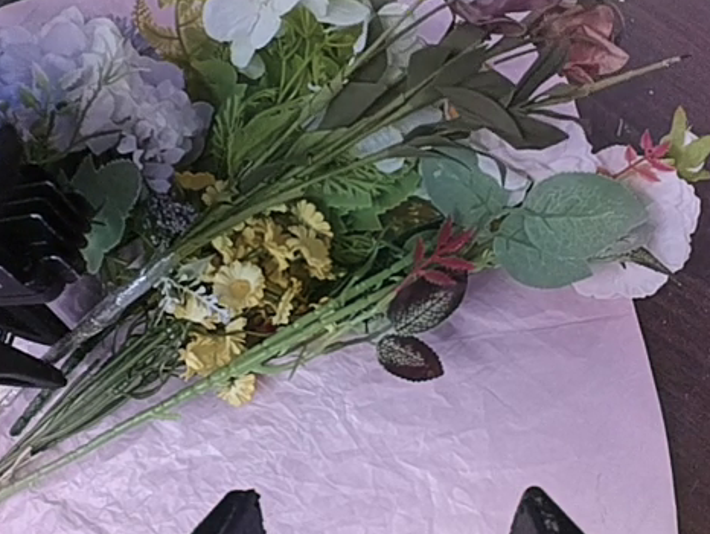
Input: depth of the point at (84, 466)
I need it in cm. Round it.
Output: 22 centimeters
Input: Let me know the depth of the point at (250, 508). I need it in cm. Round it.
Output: 9 centimeters
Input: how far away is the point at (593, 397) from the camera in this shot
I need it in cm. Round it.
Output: 23 centimeters
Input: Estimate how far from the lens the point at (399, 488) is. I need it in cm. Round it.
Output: 22 centimeters
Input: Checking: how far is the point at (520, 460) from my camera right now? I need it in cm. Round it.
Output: 22 centimeters
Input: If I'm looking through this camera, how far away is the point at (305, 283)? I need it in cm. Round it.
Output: 22 centimeters
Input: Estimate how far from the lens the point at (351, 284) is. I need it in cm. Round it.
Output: 22 centimeters
